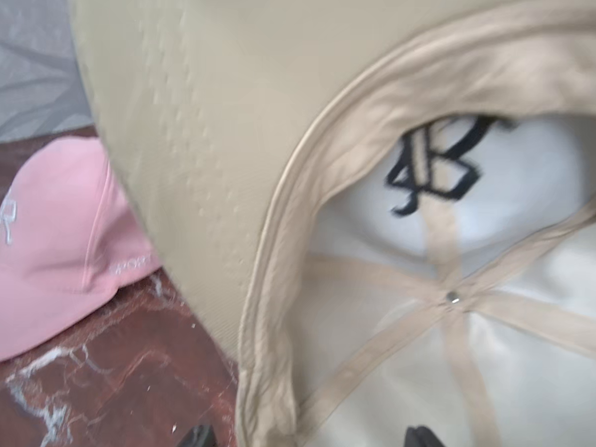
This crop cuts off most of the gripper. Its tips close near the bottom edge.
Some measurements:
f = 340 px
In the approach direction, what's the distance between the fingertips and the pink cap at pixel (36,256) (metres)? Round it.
0.22m
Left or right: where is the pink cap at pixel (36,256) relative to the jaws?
left
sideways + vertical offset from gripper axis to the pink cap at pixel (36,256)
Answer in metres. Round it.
0.26m to the left and 0.06m down
